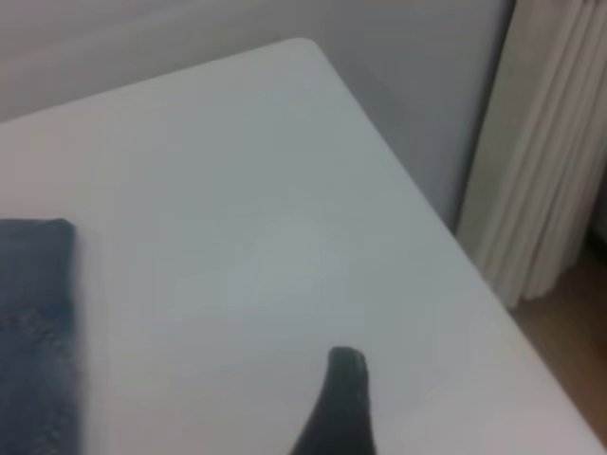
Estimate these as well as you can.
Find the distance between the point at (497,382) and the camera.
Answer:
41.9 cm.
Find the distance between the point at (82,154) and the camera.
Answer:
63.6 cm.
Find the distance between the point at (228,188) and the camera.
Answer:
58.3 cm.
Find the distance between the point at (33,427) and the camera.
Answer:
42.1 cm.
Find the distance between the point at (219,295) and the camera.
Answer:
49.8 cm.
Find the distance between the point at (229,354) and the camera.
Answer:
46.1 cm.
